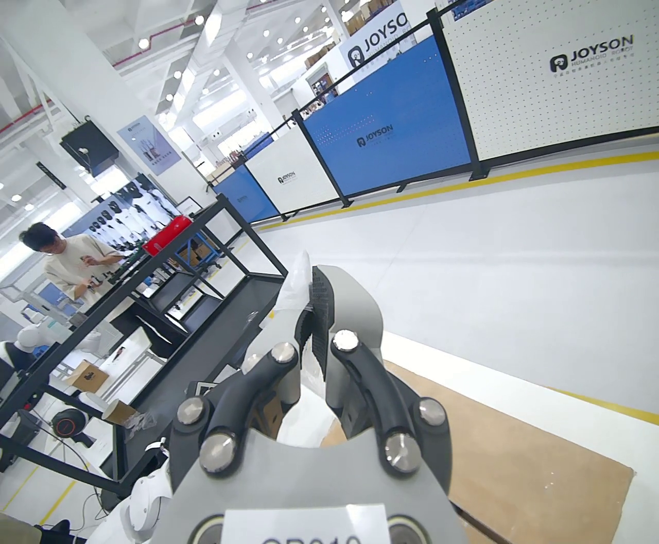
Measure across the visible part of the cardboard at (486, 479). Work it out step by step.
Physical span ≈ 11.3 cm
Edges: (471, 515), (514, 418)
Span in pixels = sqrt((514 - 471)^2 + (515 - 418)^2) = 106 px
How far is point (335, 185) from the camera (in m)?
2.729
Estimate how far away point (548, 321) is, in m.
0.989
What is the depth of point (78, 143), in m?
2.678
